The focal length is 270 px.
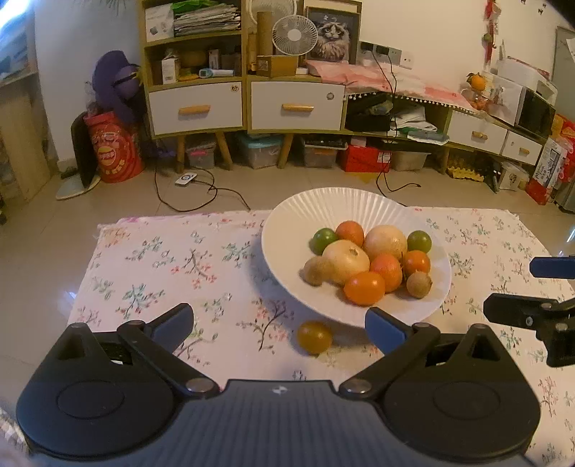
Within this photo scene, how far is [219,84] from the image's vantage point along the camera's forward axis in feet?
2.72

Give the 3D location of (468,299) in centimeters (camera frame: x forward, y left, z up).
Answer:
(25.9, -22.8, -6.4)

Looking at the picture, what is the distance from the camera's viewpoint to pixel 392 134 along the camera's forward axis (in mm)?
1003

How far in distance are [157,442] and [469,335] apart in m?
0.10

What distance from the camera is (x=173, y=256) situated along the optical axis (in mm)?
300

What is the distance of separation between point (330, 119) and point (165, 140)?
0.68 m

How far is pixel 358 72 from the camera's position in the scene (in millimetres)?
879

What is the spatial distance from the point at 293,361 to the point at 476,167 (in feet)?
5.48

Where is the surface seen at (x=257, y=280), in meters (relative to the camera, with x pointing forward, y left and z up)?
(0.280, 0.023, -0.036)

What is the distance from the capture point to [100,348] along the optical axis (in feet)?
0.21

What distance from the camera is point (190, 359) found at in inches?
8.35

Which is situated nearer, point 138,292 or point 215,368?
point 215,368

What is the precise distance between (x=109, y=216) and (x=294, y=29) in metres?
1.03

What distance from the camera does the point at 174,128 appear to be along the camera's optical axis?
0.92m

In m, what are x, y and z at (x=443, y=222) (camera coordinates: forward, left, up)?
(0.371, -0.263, 0.039)

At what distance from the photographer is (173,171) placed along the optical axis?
3.611 feet

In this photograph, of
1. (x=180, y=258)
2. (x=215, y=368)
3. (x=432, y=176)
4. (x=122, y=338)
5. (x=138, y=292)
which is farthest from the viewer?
(x=432, y=176)

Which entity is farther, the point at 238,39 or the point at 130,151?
the point at 130,151

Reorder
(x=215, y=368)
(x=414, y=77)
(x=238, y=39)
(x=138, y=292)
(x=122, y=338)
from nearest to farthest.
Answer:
(x=122, y=338) < (x=215, y=368) < (x=138, y=292) < (x=238, y=39) < (x=414, y=77)

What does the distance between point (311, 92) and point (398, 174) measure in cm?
57.3

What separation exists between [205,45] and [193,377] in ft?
3.85

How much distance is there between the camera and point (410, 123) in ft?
3.27
